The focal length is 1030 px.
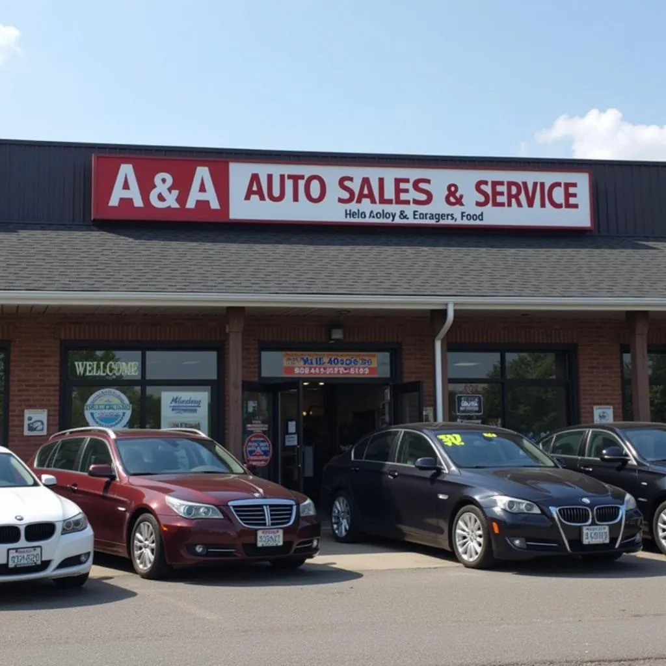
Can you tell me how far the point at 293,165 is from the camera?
18.5m

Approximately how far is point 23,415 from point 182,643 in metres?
10.1

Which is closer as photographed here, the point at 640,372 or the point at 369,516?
the point at 369,516

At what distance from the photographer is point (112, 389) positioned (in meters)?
16.7

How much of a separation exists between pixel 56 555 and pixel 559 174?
1341 cm

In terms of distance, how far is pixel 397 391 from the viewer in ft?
57.3

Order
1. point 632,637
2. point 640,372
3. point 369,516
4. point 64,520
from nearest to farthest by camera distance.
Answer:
point 632,637 → point 64,520 → point 369,516 → point 640,372

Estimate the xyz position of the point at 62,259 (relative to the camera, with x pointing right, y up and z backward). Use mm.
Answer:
(-4180, 1132, -15875)

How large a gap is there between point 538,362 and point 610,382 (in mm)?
1321

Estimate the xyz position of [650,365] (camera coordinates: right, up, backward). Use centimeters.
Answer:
(576, -60, -1859)

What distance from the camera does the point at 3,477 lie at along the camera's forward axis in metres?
10.1

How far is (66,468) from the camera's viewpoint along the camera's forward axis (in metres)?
12.1

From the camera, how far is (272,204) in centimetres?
1838

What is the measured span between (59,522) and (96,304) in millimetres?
6129

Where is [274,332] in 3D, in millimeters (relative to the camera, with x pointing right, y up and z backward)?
(-992, 5, -17297)

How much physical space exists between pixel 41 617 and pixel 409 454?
5721 millimetres

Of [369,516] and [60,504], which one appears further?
[369,516]

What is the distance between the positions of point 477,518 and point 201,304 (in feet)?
18.9

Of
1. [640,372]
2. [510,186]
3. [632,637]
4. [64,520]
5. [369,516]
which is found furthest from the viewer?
[510,186]

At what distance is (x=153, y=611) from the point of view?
830 cm

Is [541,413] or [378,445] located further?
[541,413]

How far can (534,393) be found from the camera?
59.8 feet

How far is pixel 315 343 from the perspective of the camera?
1742 cm
